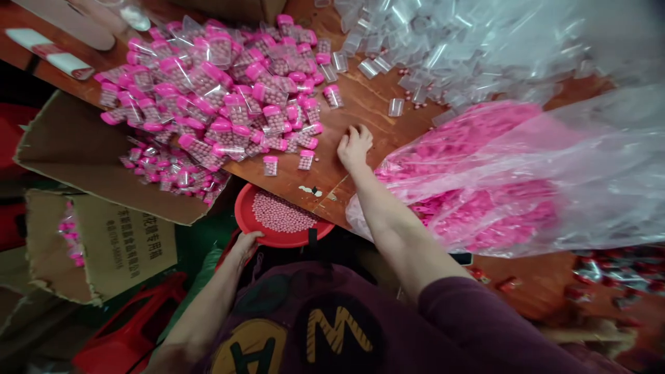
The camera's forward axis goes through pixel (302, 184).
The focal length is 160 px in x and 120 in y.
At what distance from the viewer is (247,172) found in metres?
0.462

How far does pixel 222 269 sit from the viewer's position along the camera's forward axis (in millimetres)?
381

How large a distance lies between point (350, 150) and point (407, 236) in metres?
0.260

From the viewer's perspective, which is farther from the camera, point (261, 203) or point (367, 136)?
point (261, 203)

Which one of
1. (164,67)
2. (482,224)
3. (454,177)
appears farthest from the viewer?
(482,224)

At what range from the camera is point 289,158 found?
0.458 m

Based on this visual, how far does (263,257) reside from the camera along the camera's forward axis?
469 mm

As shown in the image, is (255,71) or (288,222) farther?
(288,222)

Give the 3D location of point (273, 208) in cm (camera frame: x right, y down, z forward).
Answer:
(-10.1, 11.4, 57.5)

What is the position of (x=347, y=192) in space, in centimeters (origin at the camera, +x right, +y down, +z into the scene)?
(13.3, 3.4, 48.3)

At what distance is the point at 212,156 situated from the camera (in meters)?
0.421

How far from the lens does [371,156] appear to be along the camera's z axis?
1.535ft

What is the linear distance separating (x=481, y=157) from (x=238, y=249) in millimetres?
646

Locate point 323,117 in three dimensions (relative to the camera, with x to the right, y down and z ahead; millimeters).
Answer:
(59, -244, 451)

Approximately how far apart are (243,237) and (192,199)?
15.36 inches

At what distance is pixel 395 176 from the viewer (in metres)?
0.457

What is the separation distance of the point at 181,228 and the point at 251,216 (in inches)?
41.91

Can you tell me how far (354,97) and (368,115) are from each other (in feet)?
0.226

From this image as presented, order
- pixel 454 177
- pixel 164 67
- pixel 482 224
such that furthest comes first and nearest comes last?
pixel 482 224
pixel 454 177
pixel 164 67

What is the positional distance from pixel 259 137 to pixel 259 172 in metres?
0.125

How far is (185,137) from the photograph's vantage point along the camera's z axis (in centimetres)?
38.2

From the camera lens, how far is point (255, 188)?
0.578 m
